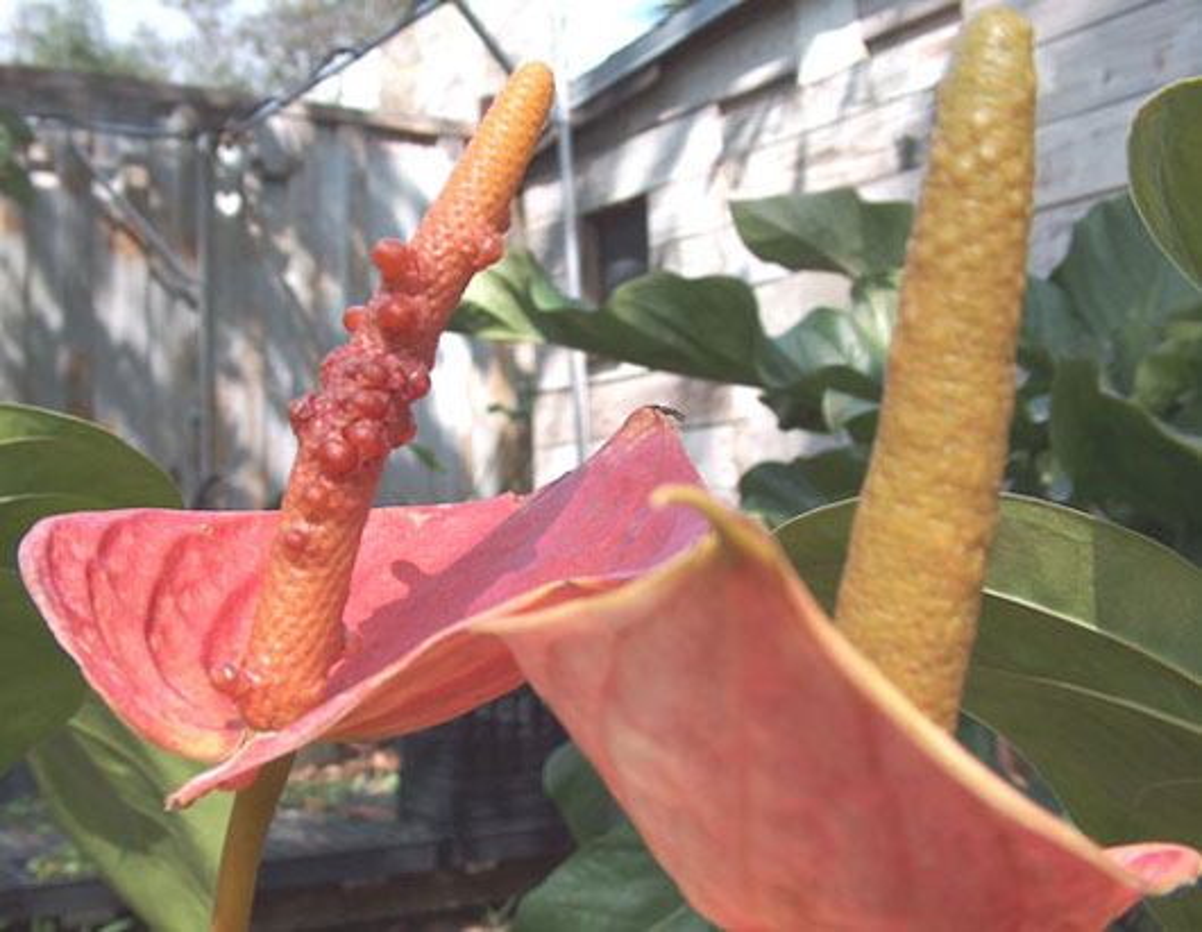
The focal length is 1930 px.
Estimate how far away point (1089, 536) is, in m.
0.666
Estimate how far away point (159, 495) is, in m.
0.704
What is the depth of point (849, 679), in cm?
55.1
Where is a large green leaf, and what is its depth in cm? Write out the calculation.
Pixel: (629, 320)
Edge pixels: (463, 298), (785, 361)
Size in pixels = sqrt((785 - 463)^2 + (361 - 298)^2) = 328 px
Real size ≈ 20.0 cm
Depth = focal length * real size / size in pixels = 1930 * 20.0 / 328 = 117.7 cm
